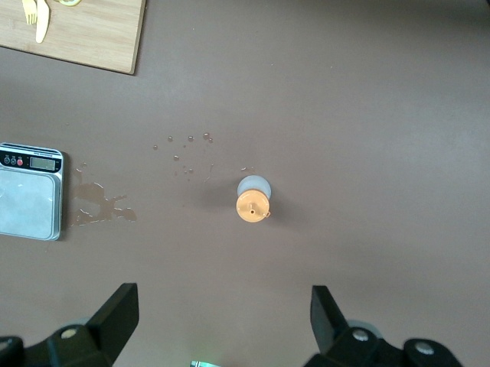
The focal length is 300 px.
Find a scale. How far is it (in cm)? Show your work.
Position in the image: (31, 170)
Endpoints: (31, 146), (31, 238)
Size in pixels = 238 - 146 = 92 px
Actual size ≈ 19.9 cm
Depth = focal length * actual size / size in pixels = 300 * 19.9 / 92 = 64.9 cm
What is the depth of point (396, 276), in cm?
64.3
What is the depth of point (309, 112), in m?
0.606
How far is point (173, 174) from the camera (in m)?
0.639
